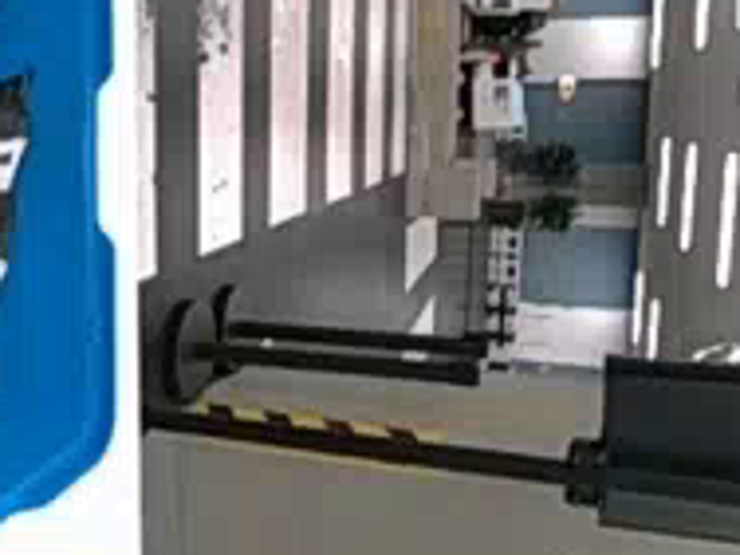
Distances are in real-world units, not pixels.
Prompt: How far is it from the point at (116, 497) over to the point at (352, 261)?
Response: 4.40 m

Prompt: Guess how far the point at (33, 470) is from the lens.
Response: 0.39 m

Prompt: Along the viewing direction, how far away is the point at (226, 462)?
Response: 2.64 m

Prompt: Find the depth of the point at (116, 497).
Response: 0.62 m

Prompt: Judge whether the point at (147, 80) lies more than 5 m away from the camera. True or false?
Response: false

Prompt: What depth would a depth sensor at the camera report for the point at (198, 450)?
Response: 2.65 m

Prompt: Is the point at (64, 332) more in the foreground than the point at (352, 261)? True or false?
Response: true

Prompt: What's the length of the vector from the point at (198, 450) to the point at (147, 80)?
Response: 1.16 m

